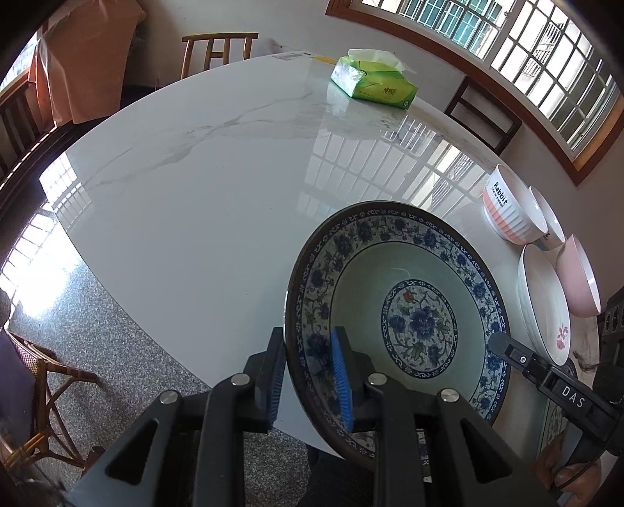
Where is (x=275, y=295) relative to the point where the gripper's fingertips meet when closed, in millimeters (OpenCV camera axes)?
(-20, -19, 18)

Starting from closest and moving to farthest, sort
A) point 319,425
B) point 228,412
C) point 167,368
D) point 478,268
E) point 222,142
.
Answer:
point 228,412
point 319,425
point 478,268
point 222,142
point 167,368

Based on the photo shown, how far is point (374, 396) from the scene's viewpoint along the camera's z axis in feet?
0.23

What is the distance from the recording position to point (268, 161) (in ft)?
0.66

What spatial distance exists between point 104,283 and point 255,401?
0.456ft

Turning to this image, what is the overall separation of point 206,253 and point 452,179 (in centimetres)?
31.6

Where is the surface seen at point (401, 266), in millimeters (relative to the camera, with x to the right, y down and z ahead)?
(70, -2, 169)

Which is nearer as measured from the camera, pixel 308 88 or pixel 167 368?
pixel 308 88

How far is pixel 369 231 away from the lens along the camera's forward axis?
16.6cm

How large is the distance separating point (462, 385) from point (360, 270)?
120mm

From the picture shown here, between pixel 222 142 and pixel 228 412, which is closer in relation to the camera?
pixel 228 412

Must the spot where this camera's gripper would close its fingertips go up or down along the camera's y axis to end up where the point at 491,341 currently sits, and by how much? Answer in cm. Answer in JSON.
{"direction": "down", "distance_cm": 2.6}

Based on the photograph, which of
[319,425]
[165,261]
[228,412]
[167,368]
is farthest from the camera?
[167,368]

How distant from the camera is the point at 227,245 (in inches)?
6.13

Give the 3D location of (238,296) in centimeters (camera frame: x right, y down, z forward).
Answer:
(-4.3, 1.7, 14.2)

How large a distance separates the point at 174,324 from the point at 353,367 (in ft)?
0.35

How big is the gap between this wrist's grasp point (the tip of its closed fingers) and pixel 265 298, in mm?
35

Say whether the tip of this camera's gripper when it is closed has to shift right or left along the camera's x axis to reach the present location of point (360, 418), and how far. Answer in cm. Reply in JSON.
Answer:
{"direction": "right", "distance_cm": 1.7}

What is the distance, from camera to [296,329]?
117 millimetres

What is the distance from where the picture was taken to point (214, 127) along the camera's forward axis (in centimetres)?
21.3

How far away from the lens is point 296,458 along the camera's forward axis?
636 mm

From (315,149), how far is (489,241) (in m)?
0.23

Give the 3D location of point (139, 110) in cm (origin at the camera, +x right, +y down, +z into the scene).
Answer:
(-23.3, -21.9, 21.4)

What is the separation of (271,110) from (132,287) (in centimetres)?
25.1

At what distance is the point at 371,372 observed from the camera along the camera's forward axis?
8.3 centimetres

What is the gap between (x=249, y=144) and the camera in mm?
207

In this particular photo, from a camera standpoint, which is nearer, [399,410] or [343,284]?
[399,410]
